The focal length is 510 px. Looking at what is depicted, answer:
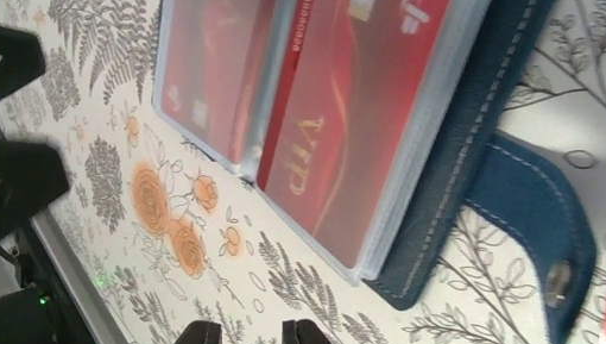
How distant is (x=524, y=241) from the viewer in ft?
0.444

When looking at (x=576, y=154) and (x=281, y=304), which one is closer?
(x=576, y=154)

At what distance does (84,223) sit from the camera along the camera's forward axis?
356mm

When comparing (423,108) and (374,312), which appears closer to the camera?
(423,108)

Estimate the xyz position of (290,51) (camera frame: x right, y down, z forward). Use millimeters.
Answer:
(-4, -39, 166)

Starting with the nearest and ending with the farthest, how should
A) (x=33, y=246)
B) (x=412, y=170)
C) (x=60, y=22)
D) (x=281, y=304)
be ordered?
(x=412, y=170) → (x=281, y=304) → (x=60, y=22) → (x=33, y=246)

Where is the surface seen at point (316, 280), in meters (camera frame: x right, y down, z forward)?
(0.005, 0.041, 0.194)

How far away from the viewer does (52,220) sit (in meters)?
0.413

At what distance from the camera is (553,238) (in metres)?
0.129

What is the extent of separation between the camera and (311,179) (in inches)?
6.58

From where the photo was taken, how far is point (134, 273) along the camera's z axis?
310mm

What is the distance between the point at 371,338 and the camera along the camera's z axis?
0.590 feet

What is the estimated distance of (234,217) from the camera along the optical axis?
8.82 inches

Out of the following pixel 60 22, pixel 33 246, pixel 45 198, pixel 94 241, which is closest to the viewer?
pixel 45 198

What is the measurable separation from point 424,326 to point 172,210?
0.484 ft

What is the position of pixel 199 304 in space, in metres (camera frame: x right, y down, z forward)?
(-0.054, 0.068, 0.260)

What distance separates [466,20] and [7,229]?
12.1 cm

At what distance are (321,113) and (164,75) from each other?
0.089 meters

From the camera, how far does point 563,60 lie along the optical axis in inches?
4.83

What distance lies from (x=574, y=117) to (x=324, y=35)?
0.069m

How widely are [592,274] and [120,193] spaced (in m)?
0.254

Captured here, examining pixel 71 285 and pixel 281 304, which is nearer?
pixel 281 304

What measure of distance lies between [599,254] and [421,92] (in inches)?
2.18
